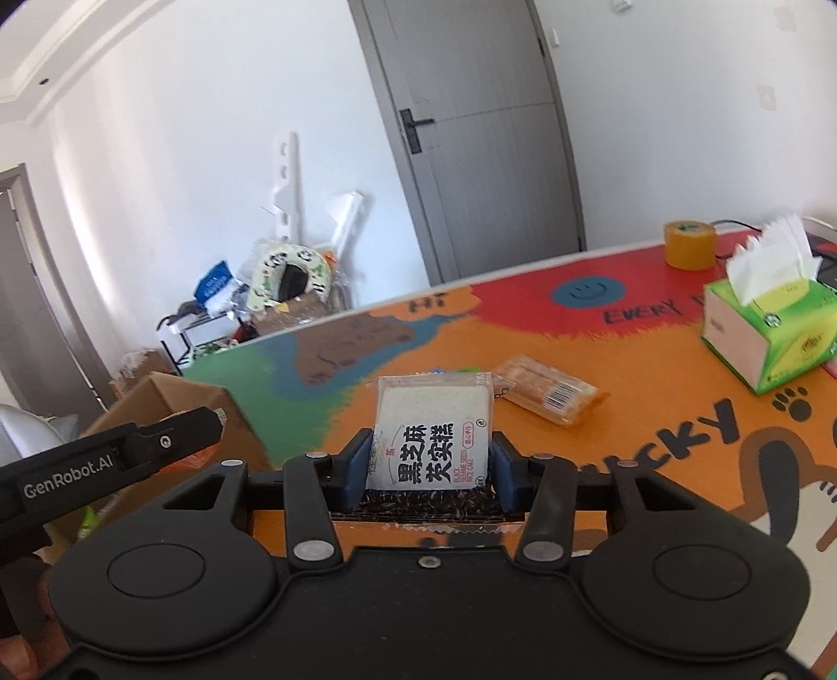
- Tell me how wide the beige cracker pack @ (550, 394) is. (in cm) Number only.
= 4.1
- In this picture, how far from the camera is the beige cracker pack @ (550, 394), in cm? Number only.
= 27.9
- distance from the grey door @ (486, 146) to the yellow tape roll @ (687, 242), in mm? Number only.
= 1509
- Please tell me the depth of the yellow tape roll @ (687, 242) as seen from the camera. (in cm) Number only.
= 41.8
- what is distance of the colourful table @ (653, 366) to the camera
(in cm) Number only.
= 30.3
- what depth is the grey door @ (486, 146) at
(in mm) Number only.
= 1687
